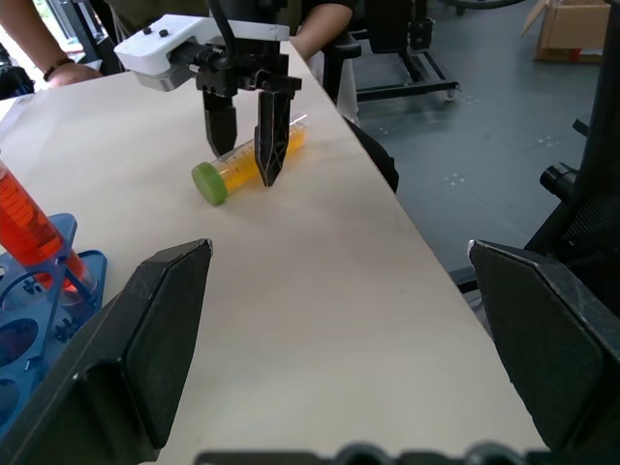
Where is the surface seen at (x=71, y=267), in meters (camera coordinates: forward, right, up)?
(0.243, -0.151, -0.022)

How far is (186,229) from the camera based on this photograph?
306 millimetres

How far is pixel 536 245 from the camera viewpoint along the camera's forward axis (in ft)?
1.983

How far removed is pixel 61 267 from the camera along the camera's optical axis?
22.7 cm

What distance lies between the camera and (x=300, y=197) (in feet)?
1.023

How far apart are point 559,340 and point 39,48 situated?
977 millimetres

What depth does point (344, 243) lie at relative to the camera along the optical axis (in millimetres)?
268

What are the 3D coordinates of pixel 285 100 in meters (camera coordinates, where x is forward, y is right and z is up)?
(0.278, -0.017, 0.097)

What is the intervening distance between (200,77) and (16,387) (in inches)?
8.16

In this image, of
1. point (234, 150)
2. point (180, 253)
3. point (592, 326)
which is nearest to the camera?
point (592, 326)

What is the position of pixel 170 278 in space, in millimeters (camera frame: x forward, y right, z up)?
(74, -27, -9)

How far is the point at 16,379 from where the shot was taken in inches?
6.89

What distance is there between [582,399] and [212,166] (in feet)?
0.947

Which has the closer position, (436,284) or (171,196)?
(436,284)

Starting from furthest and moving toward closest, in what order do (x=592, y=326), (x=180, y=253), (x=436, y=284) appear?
(x=436, y=284) > (x=180, y=253) > (x=592, y=326)

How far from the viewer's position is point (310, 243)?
10.74 inches

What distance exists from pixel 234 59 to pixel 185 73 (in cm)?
3.7

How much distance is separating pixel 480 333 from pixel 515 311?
0.447ft

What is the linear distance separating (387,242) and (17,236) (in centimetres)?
22.6

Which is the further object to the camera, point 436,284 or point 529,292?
point 436,284

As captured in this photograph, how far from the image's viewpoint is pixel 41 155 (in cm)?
44.8

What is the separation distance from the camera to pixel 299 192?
31.6 cm
